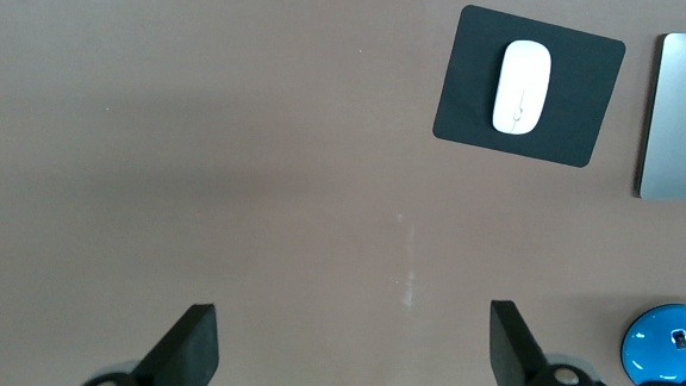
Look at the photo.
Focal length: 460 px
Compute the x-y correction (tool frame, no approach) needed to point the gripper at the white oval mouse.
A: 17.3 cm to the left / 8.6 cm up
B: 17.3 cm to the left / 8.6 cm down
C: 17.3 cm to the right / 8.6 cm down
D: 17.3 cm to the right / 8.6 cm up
D
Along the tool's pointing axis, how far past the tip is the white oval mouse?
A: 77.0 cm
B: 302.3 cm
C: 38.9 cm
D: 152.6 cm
C
